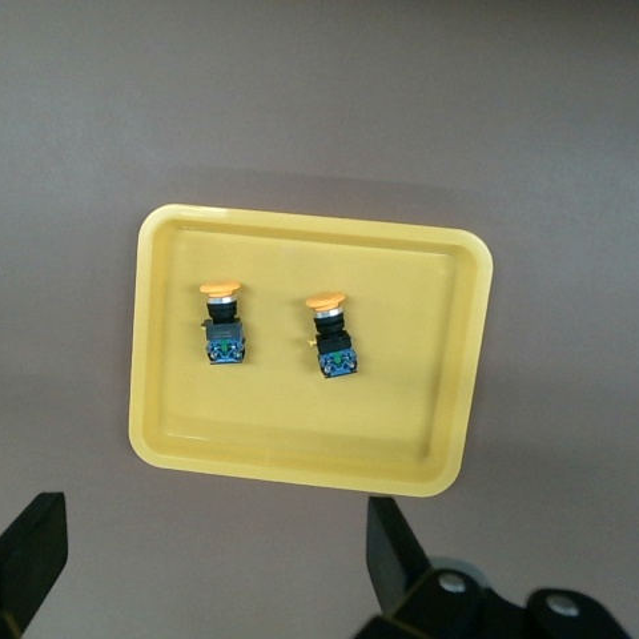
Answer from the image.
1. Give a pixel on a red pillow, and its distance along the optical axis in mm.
I can't find the red pillow in this picture.
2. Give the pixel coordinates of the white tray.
I can't see the white tray here.
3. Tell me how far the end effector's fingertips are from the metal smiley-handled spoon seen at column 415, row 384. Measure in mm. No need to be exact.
I don't see a metal smiley-handled spoon.
